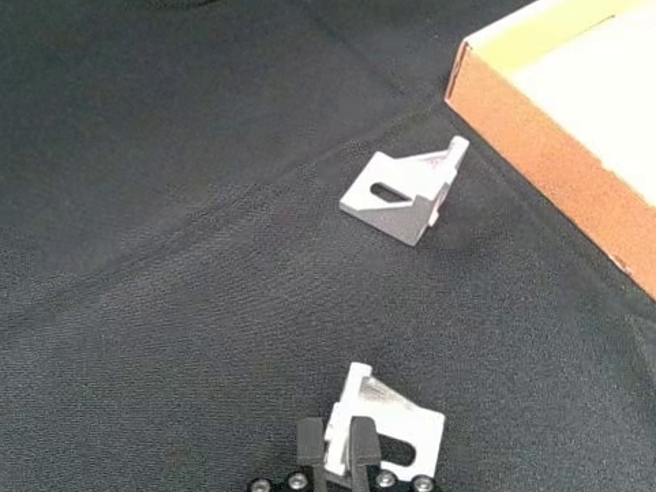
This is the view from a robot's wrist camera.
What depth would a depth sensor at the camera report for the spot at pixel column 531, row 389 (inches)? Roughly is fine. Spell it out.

Nine inches.

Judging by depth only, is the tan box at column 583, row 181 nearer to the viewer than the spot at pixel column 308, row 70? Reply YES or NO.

YES.

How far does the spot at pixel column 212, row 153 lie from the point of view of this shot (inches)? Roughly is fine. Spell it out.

Ten inches.

